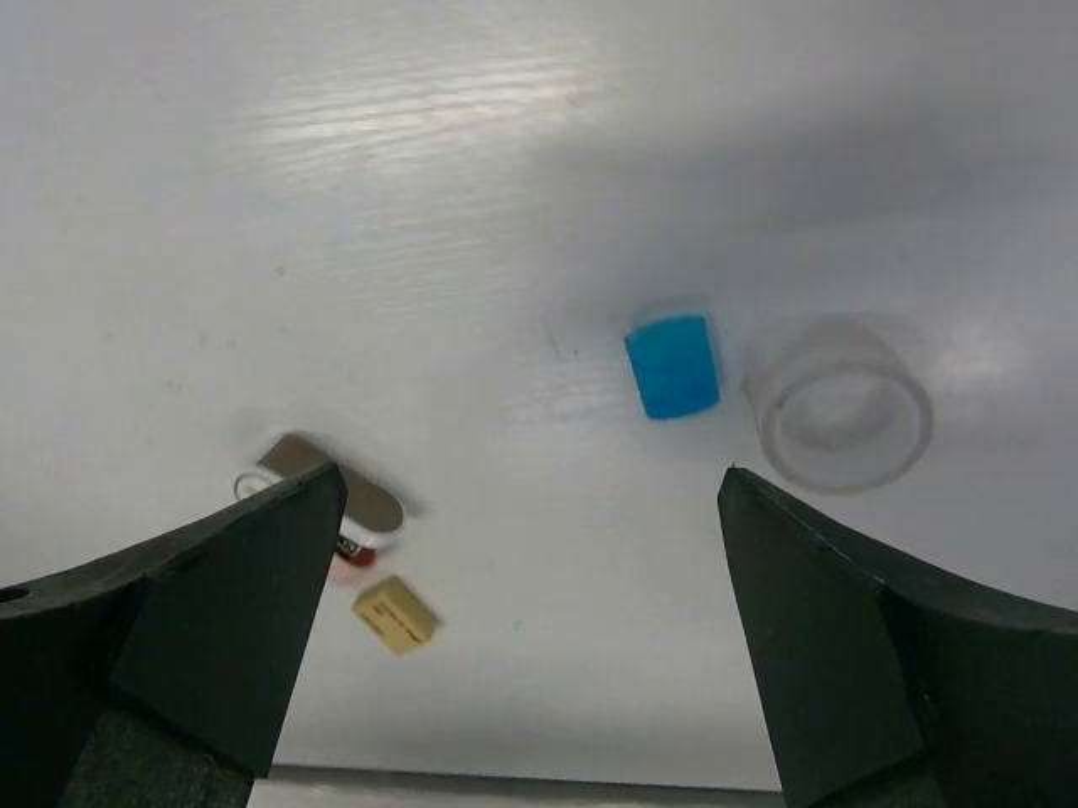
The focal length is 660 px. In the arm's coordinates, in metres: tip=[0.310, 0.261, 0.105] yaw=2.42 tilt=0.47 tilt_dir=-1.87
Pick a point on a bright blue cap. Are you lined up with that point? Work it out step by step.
Bright blue cap: at (671, 357)
Where the gripper would land: (591, 344)
Error right in the image ≈ 0.028 m
Error up in the image ≈ 0.000 m
Image right, in the arm's axes = (cos(yaw), sin(yaw)) = (cos(2.42), sin(2.42)) = (-0.751, 0.661)
Image up, in the arm's axes = (-sin(yaw), cos(yaw)) = (-0.661, -0.751)
Move = error right × image right + error up × image up = 0.028 × (-0.751, 0.661) + 0.000 × (-0.661, -0.751) = (-0.021, 0.019) m
Target = tip + move = (0.310, 0.261) + (-0.021, 0.019) = (0.289, 0.280) m
Distance to move = √((-0.021)² + 0.019²) = 0.028 m
Lined up (within 0.02 m)? 0.028 ≥ 0.02, so no
